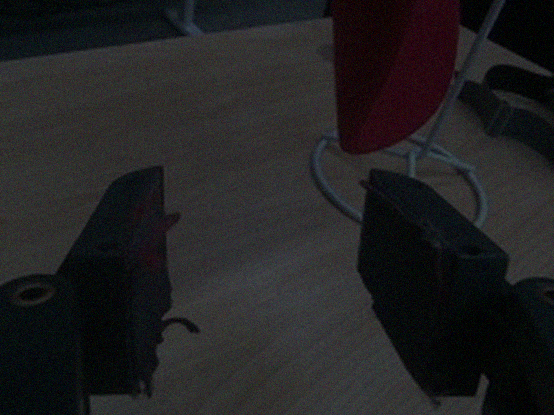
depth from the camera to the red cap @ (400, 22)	0.125 m
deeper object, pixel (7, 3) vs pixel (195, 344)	Pixel (7, 3)
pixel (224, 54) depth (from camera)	0.510 m
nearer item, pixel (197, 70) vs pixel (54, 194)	Pixel (54, 194)
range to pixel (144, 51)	0.481 m
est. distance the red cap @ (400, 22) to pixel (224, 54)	0.410 m
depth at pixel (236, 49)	0.524 m
